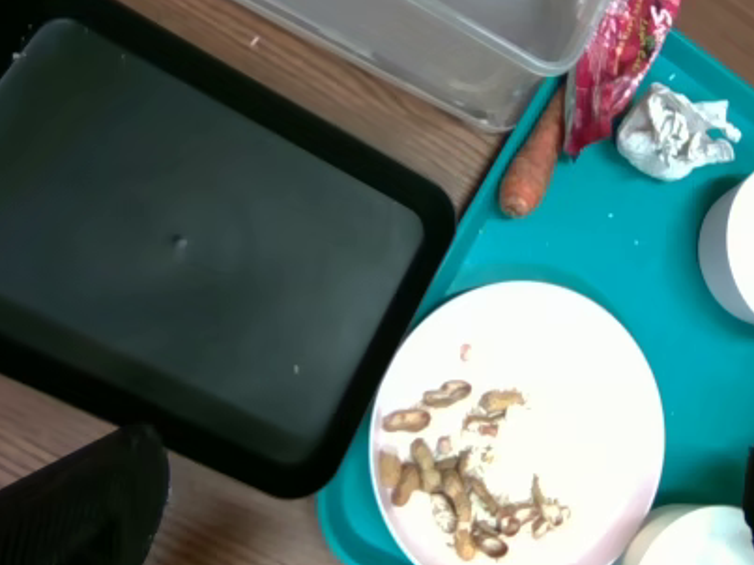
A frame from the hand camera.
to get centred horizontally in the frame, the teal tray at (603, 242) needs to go left.
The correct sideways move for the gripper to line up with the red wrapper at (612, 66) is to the right.
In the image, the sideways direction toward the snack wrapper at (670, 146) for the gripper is right.
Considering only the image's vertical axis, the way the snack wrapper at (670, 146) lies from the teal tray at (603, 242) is up.
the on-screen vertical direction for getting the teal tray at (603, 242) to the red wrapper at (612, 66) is up
